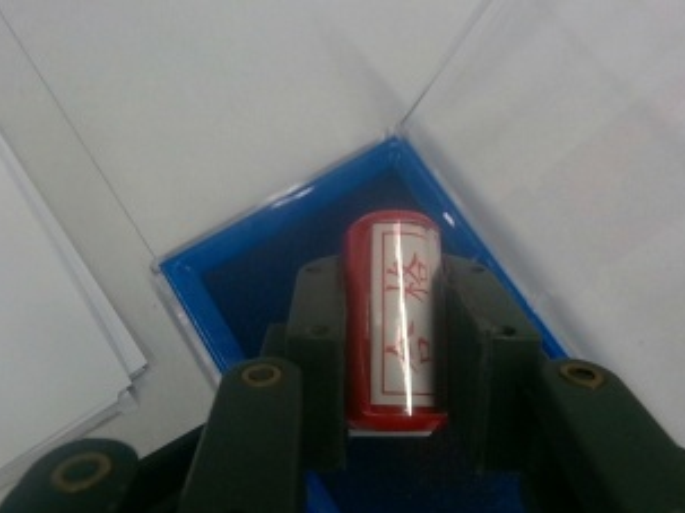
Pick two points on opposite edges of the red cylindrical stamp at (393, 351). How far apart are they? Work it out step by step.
Physical size ≈ 4.1 cm
Edge pixels: (392, 211), (395, 430)
Apparent size = √((395 - 392)² + (430 - 211)²) = 219 px
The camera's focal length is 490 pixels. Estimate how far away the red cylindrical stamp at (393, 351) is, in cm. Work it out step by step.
Distance from the camera = focal length · physical size / apparent size = 490 · 4.1 / 219 = 9.2 cm
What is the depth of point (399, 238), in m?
0.10
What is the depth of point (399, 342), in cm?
8.9
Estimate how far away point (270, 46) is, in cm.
17.9
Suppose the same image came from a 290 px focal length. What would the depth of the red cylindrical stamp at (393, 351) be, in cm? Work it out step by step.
Distance from the camera = focal length · physical size / apparent size = 290 · 4.1 / 219 = 5.4 cm
